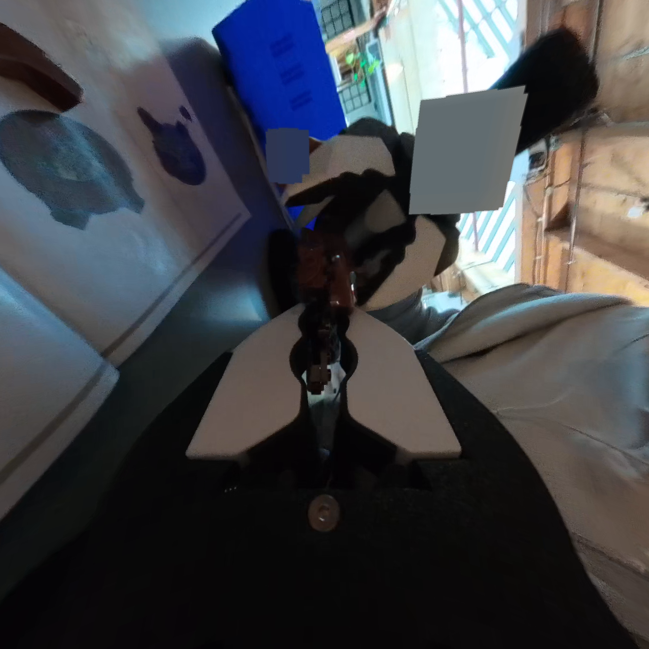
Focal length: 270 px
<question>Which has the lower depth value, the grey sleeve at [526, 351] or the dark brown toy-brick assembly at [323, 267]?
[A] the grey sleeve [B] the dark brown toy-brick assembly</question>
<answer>[B] the dark brown toy-brick assembly</answer>
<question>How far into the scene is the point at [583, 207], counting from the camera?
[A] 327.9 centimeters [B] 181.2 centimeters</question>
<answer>[A] 327.9 centimeters</answer>
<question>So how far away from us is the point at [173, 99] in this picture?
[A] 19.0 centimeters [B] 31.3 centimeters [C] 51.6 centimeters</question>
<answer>[A] 19.0 centimeters</answer>
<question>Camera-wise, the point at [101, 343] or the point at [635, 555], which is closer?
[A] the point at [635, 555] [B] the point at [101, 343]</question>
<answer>[B] the point at [101, 343]</answer>
